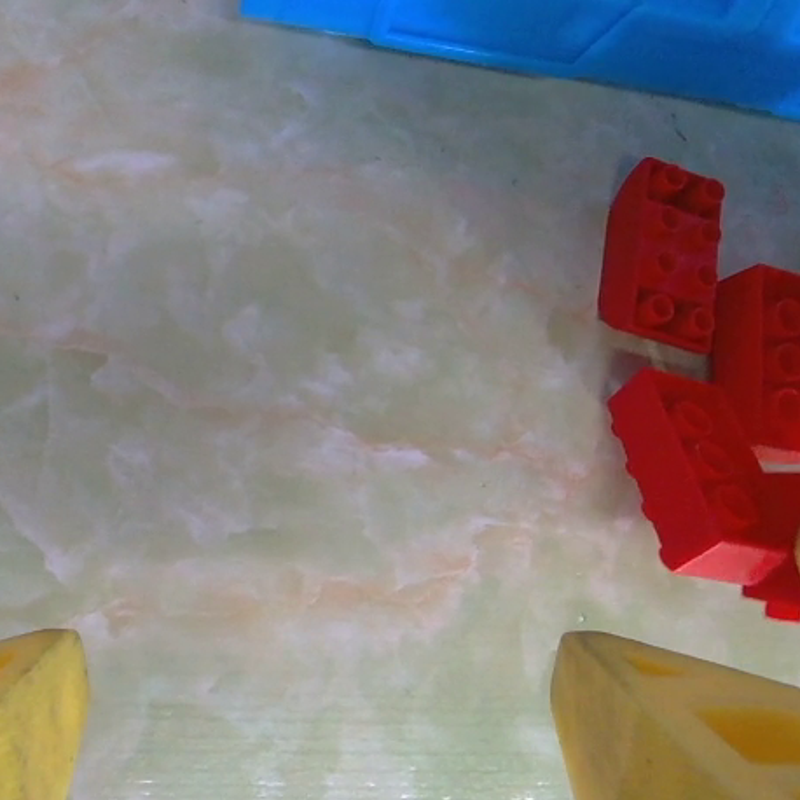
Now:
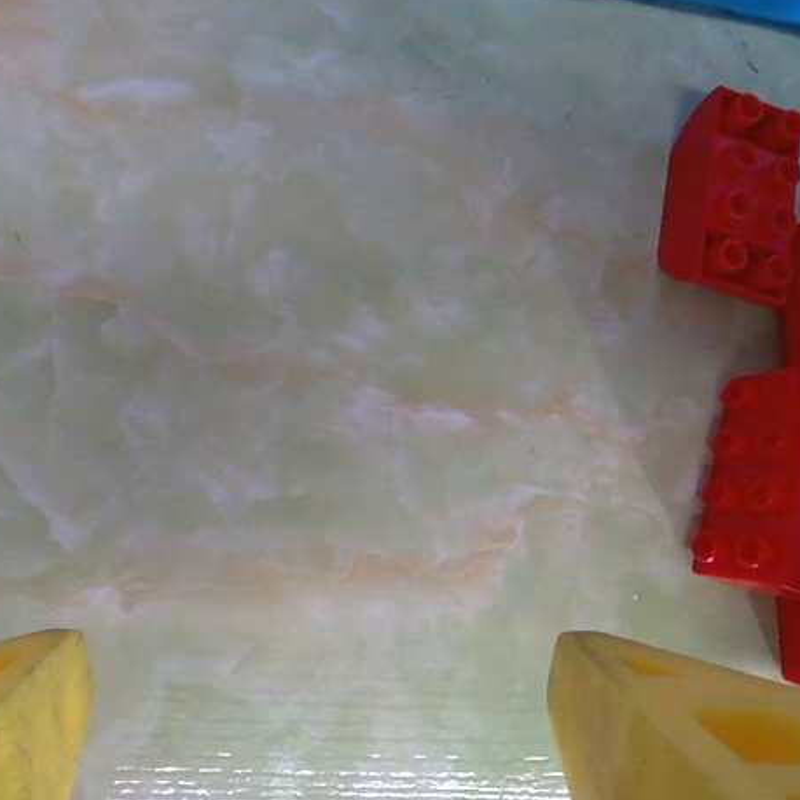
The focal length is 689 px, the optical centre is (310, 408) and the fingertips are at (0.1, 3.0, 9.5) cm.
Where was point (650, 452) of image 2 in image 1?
[593, 485]
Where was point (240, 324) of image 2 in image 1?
[217, 372]
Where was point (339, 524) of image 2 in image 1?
[308, 554]
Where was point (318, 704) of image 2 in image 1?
[289, 720]
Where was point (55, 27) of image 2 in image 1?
[51, 106]
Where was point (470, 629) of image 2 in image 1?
[429, 649]
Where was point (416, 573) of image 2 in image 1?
[378, 599]
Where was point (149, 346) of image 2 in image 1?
[135, 393]
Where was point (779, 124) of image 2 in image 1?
[701, 191]
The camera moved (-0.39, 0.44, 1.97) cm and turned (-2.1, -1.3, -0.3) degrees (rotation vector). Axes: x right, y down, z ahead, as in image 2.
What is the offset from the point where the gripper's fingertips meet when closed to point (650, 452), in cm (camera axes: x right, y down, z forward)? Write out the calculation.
Match in image 1: (593, 485)
Lens distortion: small
Without the rotation = (593, 485) rotated by (2.1, 1.3, 0.3) degrees = (610, 462)
Parallax in x = 610 - 650 = -40 px
Pixels from centre = 610 - 310 = 300 px
Depth = (focal length * move right - pixels from centre * move ahead) / parallax = (689 * (-0.39) - 300 * 1.97) / (-40) = (-268.71 - 591) / (-40) = -859.71 / (-40) = 21.5 cm
Right of the camera = (x - centre x) * depth / focal length = (650 - 310) * 21.5 / 689 = 10.6 cm
Down from the camera = (y - centre y) * depth / focal length = (452 - 408) * 21.5 / 689 = 1.4 cm
Offset = (right, down, depth) - fingertips = (10.6, 1.4, 21.5) - (0.1, 3.0, 9.5) = (10.5, -1.6, 12.0) cm
Between the fingers? no
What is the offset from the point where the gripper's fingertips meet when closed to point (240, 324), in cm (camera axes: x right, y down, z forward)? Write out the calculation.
Match in image 1: (217, 372)
Lens distortion: small
Without the rotation = (217, 372) rotated by (2.1, 1.3, 0.3) degrees = (233, 346)
Parallax in y = 346 - 324 = 22 px
Pixels from centre = 346 - 408 = -62 px
Depth = (focal length * move down - pixels from centre * move ahead) / parallax = (689 * 0.44 - (-62) * 1.97) / 22 = (303.16 - (-122.14)) / 22 = 425.3 / 22 = 19.3 cm
Right of the camera = (x - centre x) * depth / focal length = (240 - 310) * 19.3 / 689 = -2.0 cm
Down from the camera = (y - centre y) * depth / focal length = (324 - 408) * 19.3 / 689 = -2.4 cm
Offset = (right, down, depth) - fingertips = (-2.0, -2.4, 19.3) - (0.1, 3.0, 9.5) = (-2.1, -5.4, 9.8) cm
Between the fingers? no
